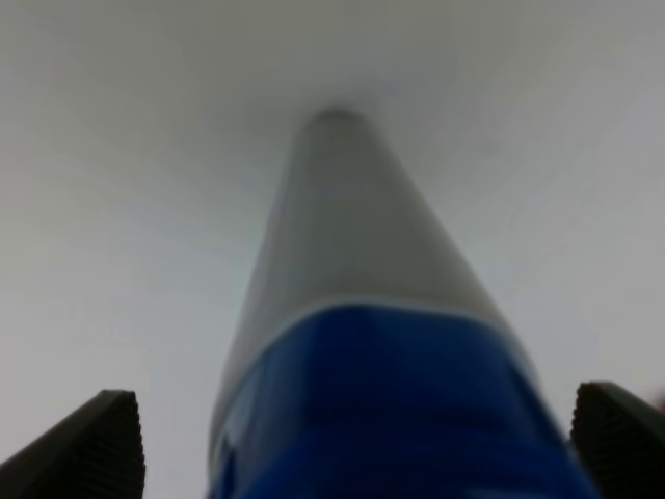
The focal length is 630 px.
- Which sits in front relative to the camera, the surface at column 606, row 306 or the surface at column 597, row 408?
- the surface at column 597, row 408
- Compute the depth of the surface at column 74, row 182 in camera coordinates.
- 20.9 cm
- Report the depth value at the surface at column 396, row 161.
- 20.7 cm
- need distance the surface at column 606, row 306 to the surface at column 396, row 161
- 9.4 cm
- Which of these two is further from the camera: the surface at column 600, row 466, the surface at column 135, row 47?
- the surface at column 135, row 47
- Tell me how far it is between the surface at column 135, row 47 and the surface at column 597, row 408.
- 16.5 cm
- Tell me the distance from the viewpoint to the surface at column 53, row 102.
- 20.1 cm
